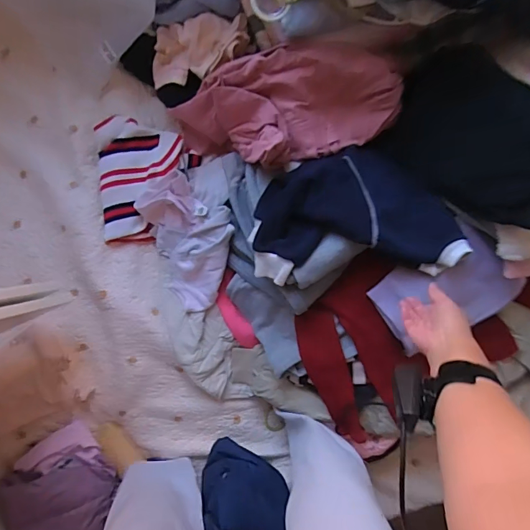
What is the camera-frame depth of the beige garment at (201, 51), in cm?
84.8
